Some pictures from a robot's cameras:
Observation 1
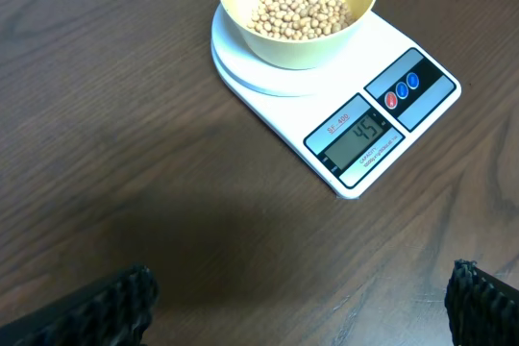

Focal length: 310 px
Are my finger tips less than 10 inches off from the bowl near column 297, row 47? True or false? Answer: True.
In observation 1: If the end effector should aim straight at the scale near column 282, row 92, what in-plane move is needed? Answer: 0.7 inches left and 0.8 inches up.
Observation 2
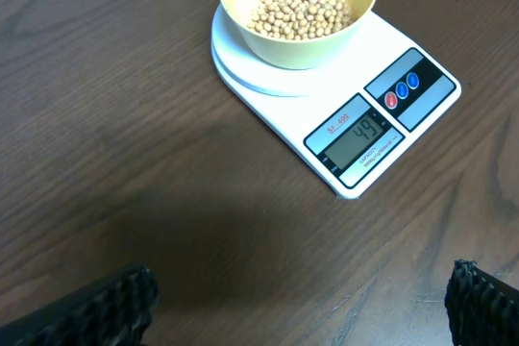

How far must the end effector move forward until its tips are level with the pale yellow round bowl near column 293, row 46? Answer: 6.2 inches.
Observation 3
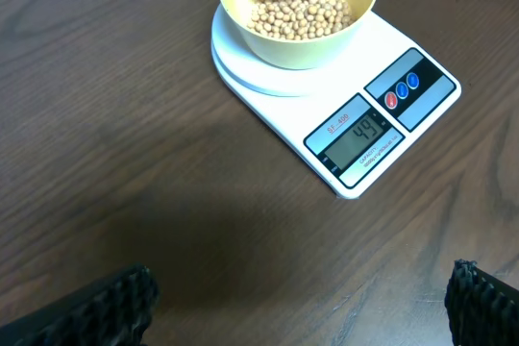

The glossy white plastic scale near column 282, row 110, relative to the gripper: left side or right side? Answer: Left.
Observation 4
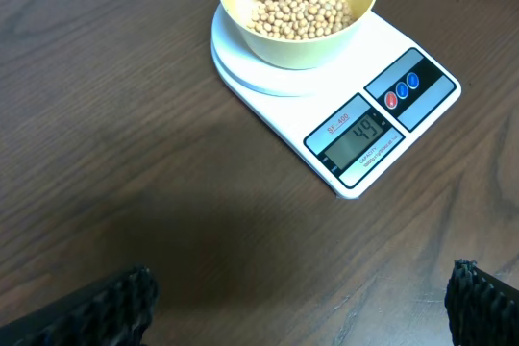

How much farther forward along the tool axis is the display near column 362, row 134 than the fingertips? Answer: 6.7 inches.
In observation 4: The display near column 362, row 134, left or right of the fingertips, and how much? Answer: 1.9 inches right.
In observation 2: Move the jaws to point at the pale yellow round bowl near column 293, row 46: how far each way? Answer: 0.3 inches left and 2.2 inches up.
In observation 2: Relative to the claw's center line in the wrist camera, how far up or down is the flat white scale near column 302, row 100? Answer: 0.5 inches up.
